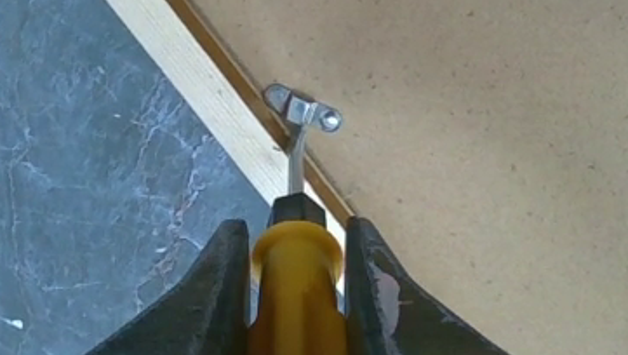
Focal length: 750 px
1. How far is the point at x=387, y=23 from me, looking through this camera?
About 0.192 m.
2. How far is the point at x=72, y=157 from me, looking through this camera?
About 0.255 m.
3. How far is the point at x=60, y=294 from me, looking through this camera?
About 0.289 m.
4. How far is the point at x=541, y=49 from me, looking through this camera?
About 0.183 m.
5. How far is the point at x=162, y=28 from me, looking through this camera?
About 0.201 m.
